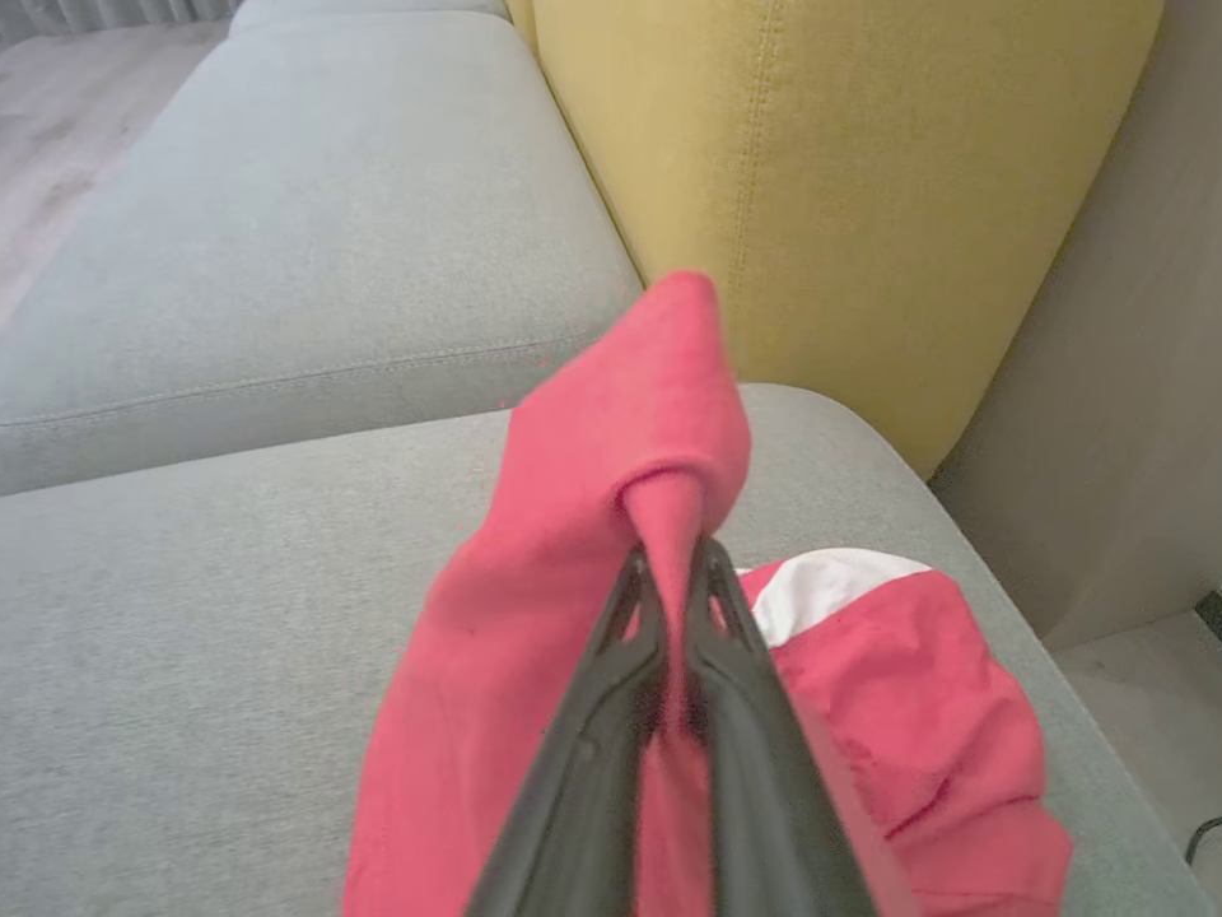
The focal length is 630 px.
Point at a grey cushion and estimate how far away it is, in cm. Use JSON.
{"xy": [341, 263], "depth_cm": 52.2}
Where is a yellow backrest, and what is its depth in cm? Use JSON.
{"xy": [845, 148], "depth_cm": 39.0}
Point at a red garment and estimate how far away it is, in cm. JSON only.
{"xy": [957, 753], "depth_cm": 21.0}
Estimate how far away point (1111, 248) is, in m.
0.474
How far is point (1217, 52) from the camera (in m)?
0.378
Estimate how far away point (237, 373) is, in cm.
46.0
